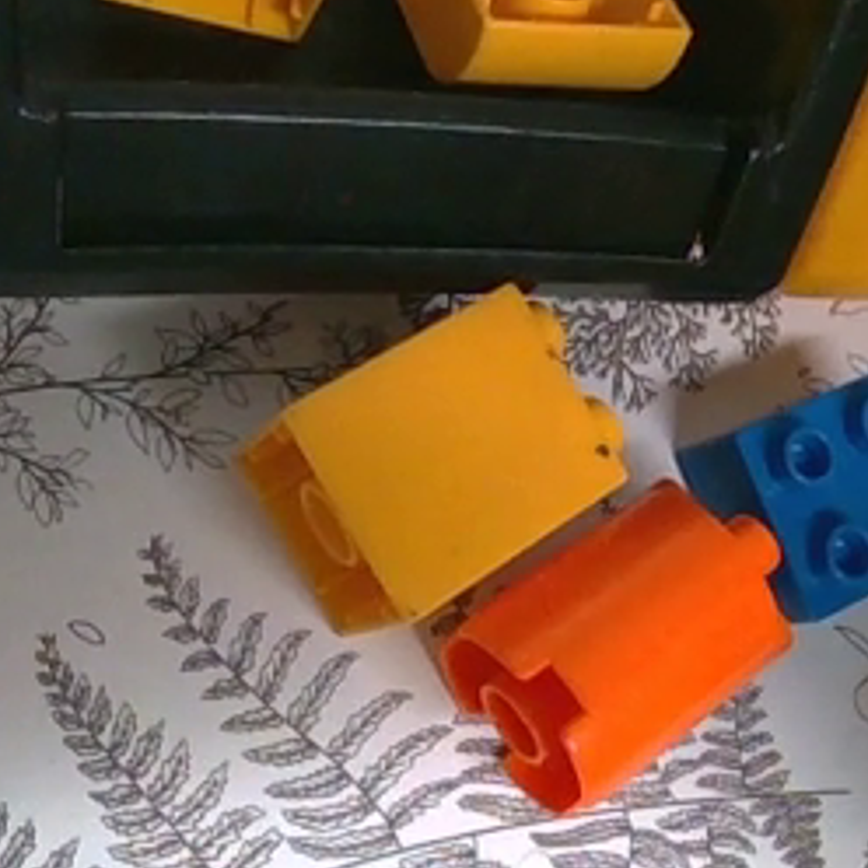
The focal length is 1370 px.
**Turn the image a quarter turn anticlockwise: which of the orange cylinder seen at x=621, y=642 or the yellow brick seen at x=435, y=456 is then nearer the right-hand edge?
[A] the orange cylinder
[B] the yellow brick**
A

**If the orange cylinder seen at x=621, y=642 were moved halfway toward the yellow brick seen at x=435, y=456, would it then be left of the yellow brick seen at x=435, y=456 in the camera's view?
[A] no
[B] yes**
A

**Sweeping across the picture rightward, which of the orange cylinder seen at x=621, y=642 or the yellow brick seen at x=435, y=456 gets touched first?
[A] the yellow brick
[B] the orange cylinder**
A

